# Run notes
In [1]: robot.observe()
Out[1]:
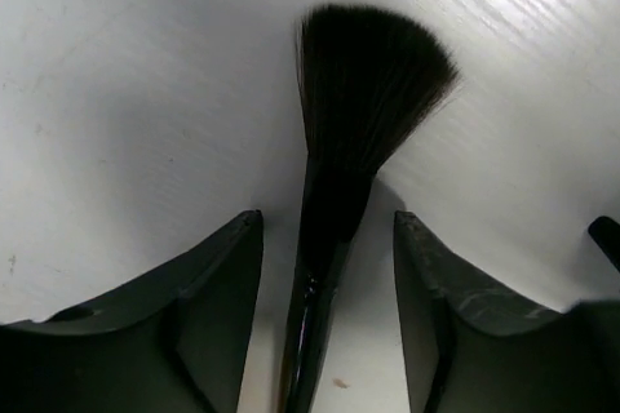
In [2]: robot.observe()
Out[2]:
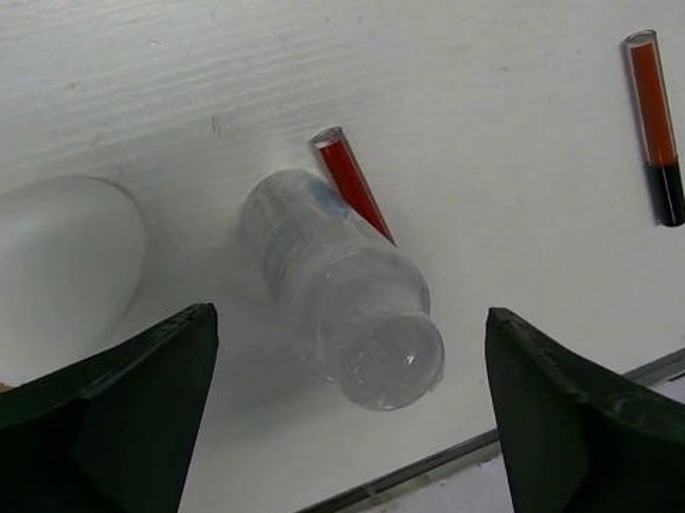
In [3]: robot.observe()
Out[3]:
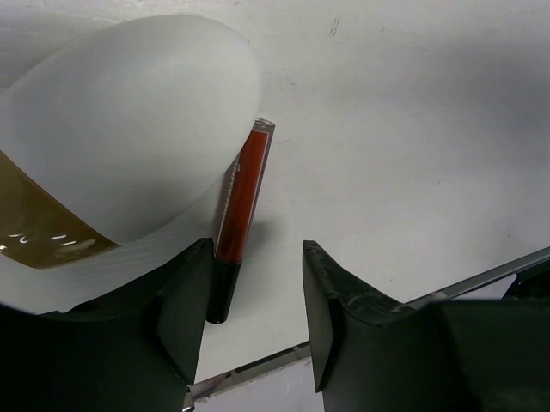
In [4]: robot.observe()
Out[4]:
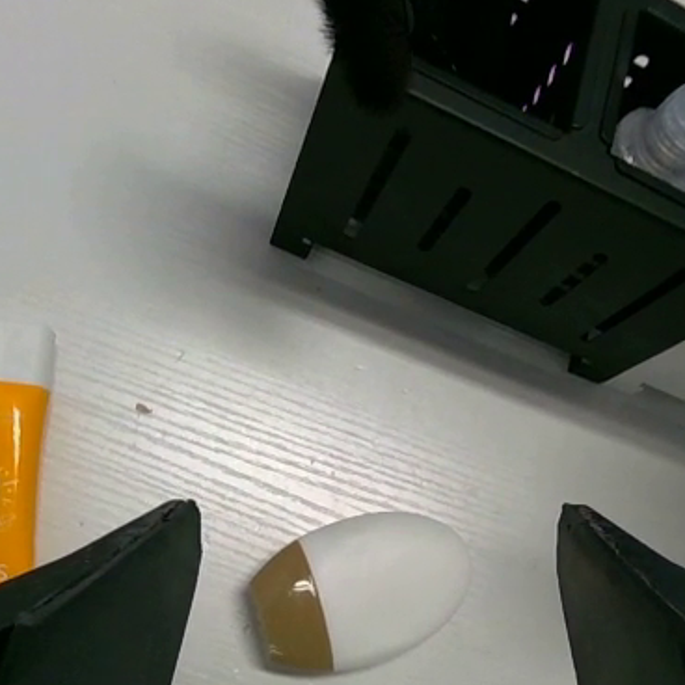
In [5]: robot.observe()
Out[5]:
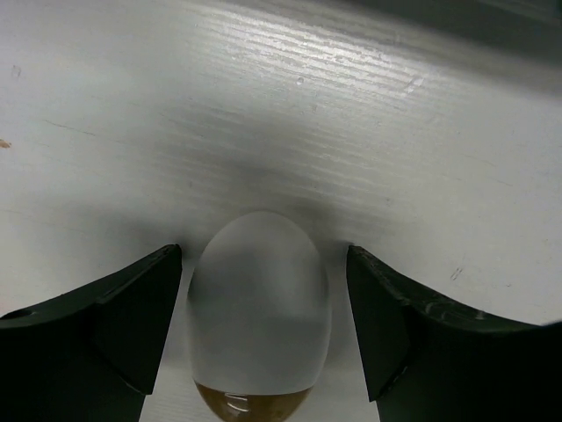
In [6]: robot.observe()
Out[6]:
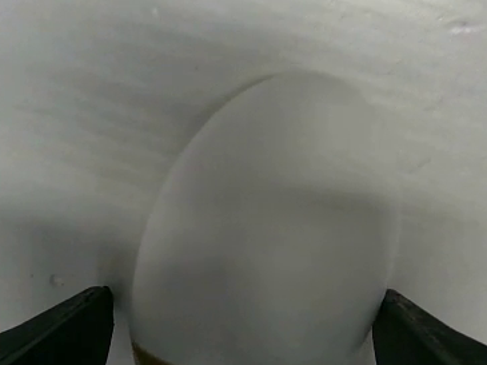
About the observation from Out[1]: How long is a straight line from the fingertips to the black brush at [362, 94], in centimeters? About 4.0 cm.
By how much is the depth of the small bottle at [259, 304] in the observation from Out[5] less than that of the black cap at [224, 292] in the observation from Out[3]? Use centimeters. 2.5 cm.
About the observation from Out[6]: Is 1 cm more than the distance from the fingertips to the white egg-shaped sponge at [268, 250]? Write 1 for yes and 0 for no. 0
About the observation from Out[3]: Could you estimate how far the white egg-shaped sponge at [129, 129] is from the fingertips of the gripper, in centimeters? About 7.5 cm.
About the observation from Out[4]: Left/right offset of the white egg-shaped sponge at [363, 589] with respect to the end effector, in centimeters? Left: 1.1 cm.
